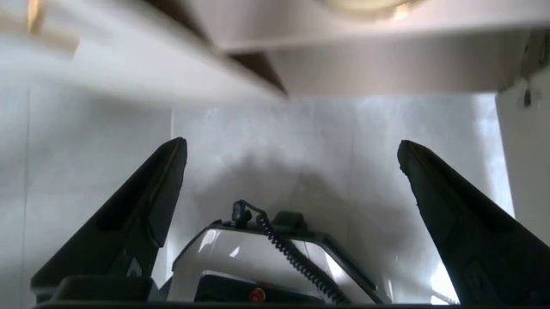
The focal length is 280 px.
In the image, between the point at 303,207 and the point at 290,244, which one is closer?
the point at 290,244

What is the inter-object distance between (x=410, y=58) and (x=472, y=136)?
0.211 m

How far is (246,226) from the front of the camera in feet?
1.790

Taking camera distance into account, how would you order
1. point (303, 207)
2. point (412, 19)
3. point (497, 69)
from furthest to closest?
point (303, 207)
point (497, 69)
point (412, 19)

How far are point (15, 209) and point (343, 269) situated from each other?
0.597 meters

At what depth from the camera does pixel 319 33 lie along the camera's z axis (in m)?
0.300

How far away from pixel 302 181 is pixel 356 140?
0.542 ft

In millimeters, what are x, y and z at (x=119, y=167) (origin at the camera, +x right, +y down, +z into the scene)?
(-382, 33, 692)

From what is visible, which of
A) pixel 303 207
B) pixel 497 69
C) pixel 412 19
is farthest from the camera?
pixel 303 207

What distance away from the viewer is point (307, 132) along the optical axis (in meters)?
0.694

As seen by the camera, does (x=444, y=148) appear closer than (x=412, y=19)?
No

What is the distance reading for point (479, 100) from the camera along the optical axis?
564 mm

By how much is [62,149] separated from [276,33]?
1.706ft

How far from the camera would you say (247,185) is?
76.8 centimetres

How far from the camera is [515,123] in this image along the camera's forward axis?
40.5cm

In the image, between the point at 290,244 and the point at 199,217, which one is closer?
the point at 290,244

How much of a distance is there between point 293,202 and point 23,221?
55.4cm

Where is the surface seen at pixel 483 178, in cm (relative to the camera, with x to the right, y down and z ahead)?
(41.5, 4.9, 55.2)

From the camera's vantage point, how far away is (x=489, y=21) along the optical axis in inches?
9.77

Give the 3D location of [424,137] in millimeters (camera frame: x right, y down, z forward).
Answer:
(319, -35, 595)

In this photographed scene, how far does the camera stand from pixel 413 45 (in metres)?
0.503

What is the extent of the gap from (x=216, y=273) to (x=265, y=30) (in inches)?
16.97

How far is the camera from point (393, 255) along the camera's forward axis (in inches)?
24.26
